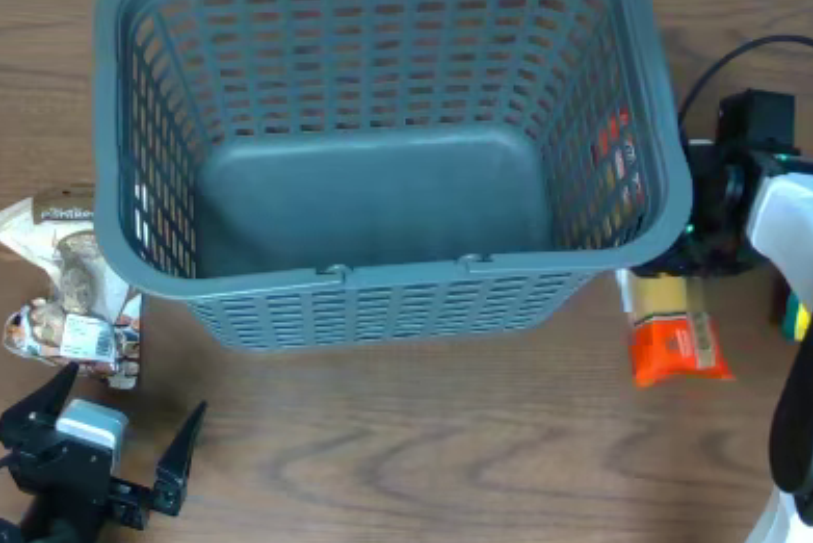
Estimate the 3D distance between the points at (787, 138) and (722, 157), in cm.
5.1
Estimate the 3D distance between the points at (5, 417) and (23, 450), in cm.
3.0
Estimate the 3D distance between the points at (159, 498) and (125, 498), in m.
0.041
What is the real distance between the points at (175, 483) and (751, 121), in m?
0.536
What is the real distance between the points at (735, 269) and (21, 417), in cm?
63.4
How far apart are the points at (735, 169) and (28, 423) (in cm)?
55.8
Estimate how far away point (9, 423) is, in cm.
68.7
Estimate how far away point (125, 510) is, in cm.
69.5
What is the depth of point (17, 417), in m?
0.691
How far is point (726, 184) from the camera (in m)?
0.712
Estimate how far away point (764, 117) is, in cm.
76.6
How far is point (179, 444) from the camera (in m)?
0.714
